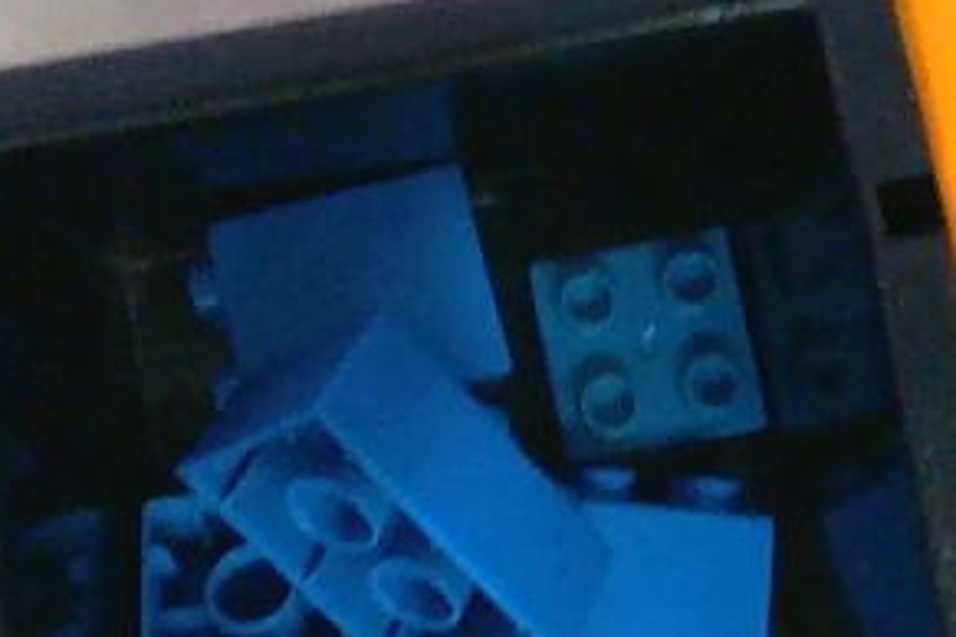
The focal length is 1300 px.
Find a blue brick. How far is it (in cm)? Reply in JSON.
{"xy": [356, 461], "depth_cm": 16.1}
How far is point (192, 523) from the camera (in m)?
0.18
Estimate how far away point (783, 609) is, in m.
0.21
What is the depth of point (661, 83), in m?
0.17
